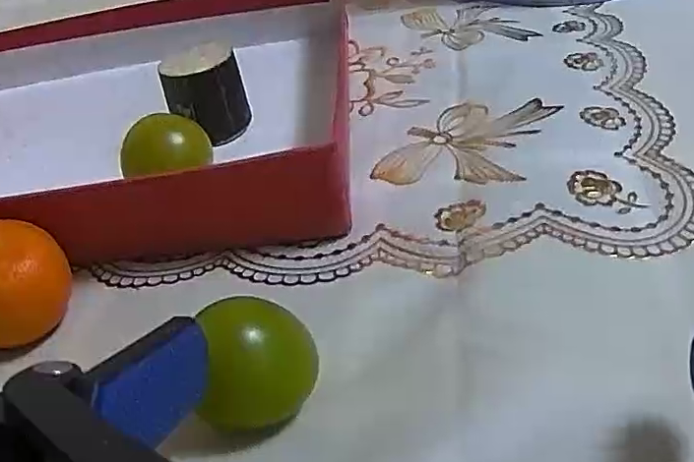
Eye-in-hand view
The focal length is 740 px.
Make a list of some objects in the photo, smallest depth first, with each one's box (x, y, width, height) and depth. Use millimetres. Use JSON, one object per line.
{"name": "green round fruit", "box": [196, 296, 123, 135], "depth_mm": 158}
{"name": "green round fruit", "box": [120, 113, 93, 66], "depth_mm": 240}
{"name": "dark cylindrical cut piece", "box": [158, 42, 94, 104], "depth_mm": 279}

